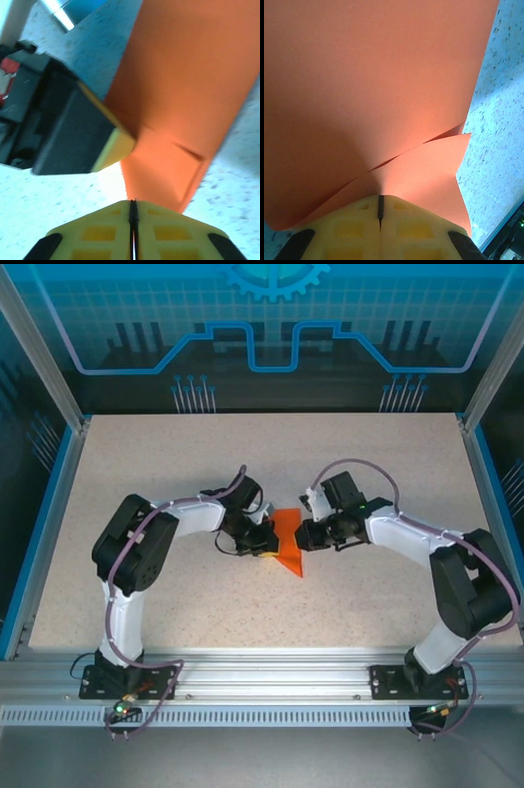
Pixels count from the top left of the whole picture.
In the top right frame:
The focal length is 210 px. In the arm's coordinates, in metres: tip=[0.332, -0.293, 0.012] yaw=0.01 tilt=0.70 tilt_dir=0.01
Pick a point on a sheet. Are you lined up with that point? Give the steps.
Sheet: pixel (339, 81)
Going straight down, the gripper lands at: (377, 204)
Offset right in the image ~ -0.014 m
Offset up in the image ~ 0.058 m
Image right, in the arm's axes = (cos(yaw), sin(yaw)) = (cos(0.01), sin(0.01)) = (1.000, 0.010)
Image up, in the arm's axes = (-sin(yaw), cos(yaw)) = (-0.010, 1.000)
Move = offset right * image right + offset up * image up = -0.014 * (1.000, 0.010) + 0.058 * (-0.010, 1.000) = (-0.015, 0.058) m
New position = tip + move = (0.332, -0.293) + (-0.015, 0.058) = (0.317, -0.235) m
Distance to move = sqrt((-0.015)**2 + 0.058**2) = 0.060 m
Lined up (within 0.02 m)? 0.060 >= 0.02, so no
